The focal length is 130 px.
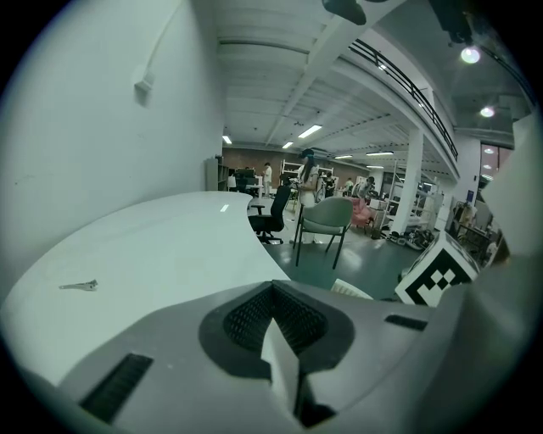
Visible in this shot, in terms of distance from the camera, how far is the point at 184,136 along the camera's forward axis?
791 millimetres

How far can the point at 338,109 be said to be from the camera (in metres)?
2.263

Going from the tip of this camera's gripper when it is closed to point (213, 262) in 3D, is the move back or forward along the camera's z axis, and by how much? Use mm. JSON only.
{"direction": "forward", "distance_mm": 83}

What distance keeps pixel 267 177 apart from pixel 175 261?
4.932 metres

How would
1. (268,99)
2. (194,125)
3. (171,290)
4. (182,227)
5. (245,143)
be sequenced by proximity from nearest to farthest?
(171,290), (182,227), (194,125), (268,99), (245,143)

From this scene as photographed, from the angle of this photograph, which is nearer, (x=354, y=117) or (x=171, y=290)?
(x=171, y=290)

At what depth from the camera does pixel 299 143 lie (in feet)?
16.072

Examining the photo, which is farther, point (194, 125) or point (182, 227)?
point (194, 125)

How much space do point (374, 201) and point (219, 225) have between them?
175.82 inches

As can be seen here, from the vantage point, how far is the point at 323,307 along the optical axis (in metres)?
0.058

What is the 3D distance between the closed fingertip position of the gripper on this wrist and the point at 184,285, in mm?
131

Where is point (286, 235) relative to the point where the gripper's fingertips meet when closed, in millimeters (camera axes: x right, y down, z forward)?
(289, 276, 2323)

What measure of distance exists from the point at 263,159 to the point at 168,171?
4854 mm

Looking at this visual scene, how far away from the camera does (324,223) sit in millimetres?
1073

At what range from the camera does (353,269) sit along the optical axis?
4.319ft

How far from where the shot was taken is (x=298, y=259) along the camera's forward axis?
1320mm

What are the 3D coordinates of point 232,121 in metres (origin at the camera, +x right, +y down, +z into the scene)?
(-1.188, -2.964, 3.285)

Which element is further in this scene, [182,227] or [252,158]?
[252,158]

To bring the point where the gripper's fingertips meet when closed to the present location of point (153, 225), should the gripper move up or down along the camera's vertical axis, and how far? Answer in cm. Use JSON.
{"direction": "up", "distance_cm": 3.3}

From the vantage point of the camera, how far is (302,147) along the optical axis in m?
4.965

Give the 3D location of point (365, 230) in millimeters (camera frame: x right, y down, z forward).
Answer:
(2660, 363, 3130)

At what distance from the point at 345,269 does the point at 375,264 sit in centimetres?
57.2

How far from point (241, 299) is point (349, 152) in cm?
660.3

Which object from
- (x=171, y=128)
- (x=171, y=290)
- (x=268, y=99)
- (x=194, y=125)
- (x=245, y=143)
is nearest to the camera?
(x=171, y=290)

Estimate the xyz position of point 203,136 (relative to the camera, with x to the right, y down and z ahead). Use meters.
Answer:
(-0.731, -0.891, 1.151)

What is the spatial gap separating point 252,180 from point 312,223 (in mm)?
3293

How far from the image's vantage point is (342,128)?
3207 mm
